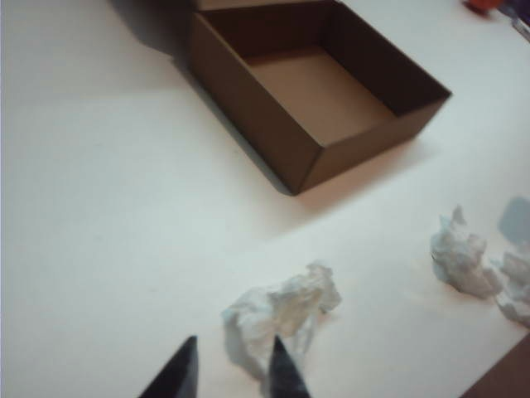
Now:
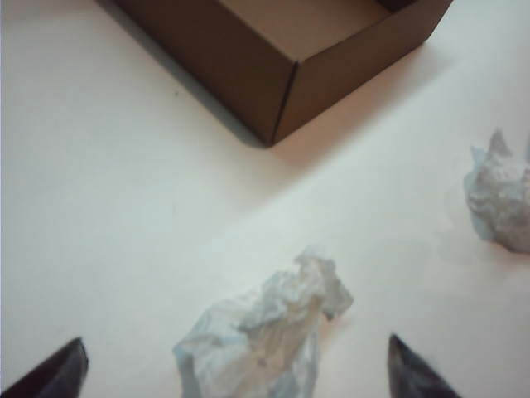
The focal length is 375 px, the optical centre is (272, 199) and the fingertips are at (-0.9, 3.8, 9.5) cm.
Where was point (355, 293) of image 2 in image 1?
[343, 296]
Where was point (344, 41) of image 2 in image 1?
[355, 137]
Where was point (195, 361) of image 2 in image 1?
[239, 317]
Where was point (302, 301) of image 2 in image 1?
[309, 289]
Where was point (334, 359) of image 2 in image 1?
[323, 339]
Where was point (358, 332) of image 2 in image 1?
[342, 325]
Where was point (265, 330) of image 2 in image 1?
[284, 304]
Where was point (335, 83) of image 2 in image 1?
[346, 159]
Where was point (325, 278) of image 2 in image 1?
[325, 279]
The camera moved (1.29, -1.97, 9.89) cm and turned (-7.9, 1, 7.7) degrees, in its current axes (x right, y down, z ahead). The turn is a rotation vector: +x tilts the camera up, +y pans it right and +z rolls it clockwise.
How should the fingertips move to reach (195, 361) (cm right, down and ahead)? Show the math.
In image 1: (239, 317)
Lens distortion: small
Corrected for the turn = (239, 317) rotated by (7.9, -1, -7.7) degrees = (246, 266)
Disparity in y = 266 - 361 = -95 px
Pixels from centre = 266 - 199 = 67 px
Depth = (focal length * move down - pixels from centre * move ahead) / disparity = (375 * (-1.97) - 67 * 9.89) / (-95) = (-738.75 - 662.63) / (-95) = -1401.38 / (-95) = 14.8 cm
Right of the camera = (x - centre x) * depth / focal length = (195 - 272) * 14.8 / 375 = -3.0 cm
Down from the camera = (y - centre y) * depth / focal length = (361 - 199) * 14.8 / 375 = 6.4 cm
From the fingertips = (right, down, depth) - fingertips = (-3.0, 6.4, 14.8) - (-0.9, 3.8, 9.5) = (-2.1, 2.6, 5.3) cm
Between the fingers? no
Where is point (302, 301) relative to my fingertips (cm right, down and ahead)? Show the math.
In image 1: (309, 289)
Lens distortion: small
Corrected for the turn = (309, 289) rotated by (7.9, -1, -7.7) degrees = (310, 231)
Disparity in y = 231 - 301 = -70 px
Pixels from centre = 231 - 199 = 32 px
Depth = (focal length * move down - pixels from centre * move ahead) / disparity = (375 * (-1.97) - 32 * 9.89) / (-70) = (-738.75 - 316.48) / (-70) = -1055.23 / (-70) = 15.1 cm
Right of the camera = (x - centre x) * depth / focal length = (302 - 272) * 15.1 / 375 = 1.2 cm
Down from the camera = (y - centre y) * depth / focal length = (301 - 199) * 15.1 / 375 = 4.1 cm
From the fingertips = (right, down, depth) - fingertips = (1.2, 4.1, 15.1) - (-0.9, 3.8, 9.5) = (2.1, 0.3, 5.6) cm
Between the fingers? no
